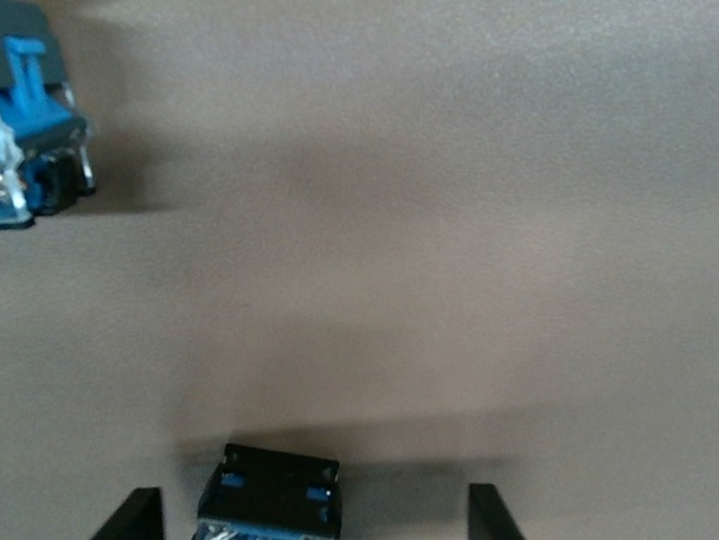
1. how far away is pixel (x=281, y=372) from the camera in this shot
13.9 centimeters
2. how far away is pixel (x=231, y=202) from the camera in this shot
12.5 centimeters
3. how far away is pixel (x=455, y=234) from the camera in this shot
12.8 centimeters
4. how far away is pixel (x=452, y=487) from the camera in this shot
15.0 centimeters
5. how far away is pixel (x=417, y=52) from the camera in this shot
11.6 centimeters
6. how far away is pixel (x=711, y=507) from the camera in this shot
15.3 centimeters
